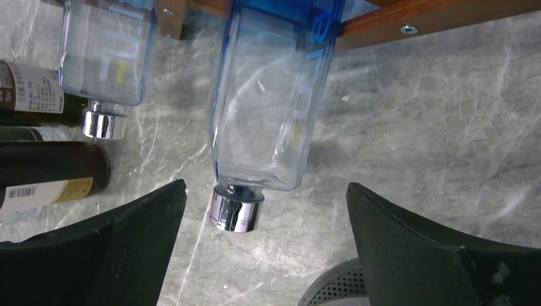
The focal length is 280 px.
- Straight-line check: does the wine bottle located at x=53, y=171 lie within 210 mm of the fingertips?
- No.
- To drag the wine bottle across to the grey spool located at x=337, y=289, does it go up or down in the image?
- Down.
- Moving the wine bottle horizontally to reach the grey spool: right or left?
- Right.
